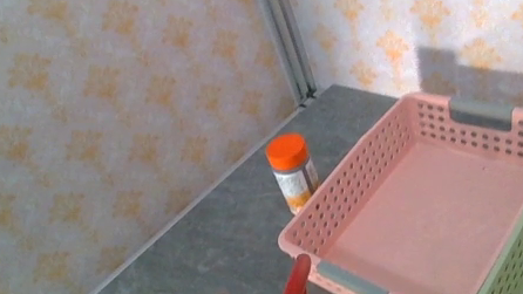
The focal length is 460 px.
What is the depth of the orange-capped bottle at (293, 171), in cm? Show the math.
Real span ≈ 4.8 cm
Edge pixels: (277, 178), (312, 164)
Apparent span = sqrt((312 - 277)^2 + (178 - 164)^2) = 38 px
Depth = focal length * real span / apparent span = 460 * 4.8 / 38 = 58.1 cm
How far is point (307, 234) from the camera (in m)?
0.535
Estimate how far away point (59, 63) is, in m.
0.601
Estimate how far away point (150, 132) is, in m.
0.724
